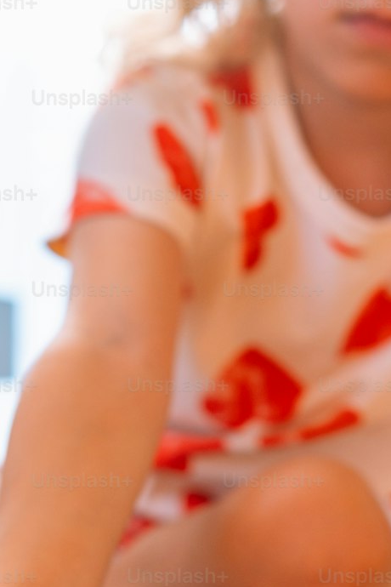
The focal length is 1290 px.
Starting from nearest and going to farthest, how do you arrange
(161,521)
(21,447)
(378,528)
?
(21,447) < (378,528) < (161,521)

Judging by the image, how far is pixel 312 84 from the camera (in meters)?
0.94

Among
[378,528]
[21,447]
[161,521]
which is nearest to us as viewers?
[21,447]

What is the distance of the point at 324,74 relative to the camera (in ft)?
2.95

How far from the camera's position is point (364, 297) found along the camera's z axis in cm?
92

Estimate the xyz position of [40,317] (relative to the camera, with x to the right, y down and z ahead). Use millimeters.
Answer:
(-271, 42, 2241)

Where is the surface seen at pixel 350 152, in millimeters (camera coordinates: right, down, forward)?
(110, -99, 936)

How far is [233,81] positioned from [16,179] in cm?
140

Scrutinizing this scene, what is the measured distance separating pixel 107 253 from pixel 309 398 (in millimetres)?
216

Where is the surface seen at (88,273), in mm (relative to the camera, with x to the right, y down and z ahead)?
(-62, -12, 755)

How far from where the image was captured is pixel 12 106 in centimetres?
233

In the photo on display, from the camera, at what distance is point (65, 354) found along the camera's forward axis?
2.21 feet

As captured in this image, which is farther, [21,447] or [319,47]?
[319,47]

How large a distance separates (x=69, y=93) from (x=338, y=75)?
1457 millimetres

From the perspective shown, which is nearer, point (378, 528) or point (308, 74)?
point (378, 528)

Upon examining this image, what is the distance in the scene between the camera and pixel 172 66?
93 cm

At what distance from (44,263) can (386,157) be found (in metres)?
1.40

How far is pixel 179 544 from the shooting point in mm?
799

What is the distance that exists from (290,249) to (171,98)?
13 centimetres

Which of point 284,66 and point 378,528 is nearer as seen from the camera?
point 378,528

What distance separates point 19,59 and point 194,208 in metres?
1.58

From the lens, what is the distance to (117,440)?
65cm

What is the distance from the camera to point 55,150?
235cm
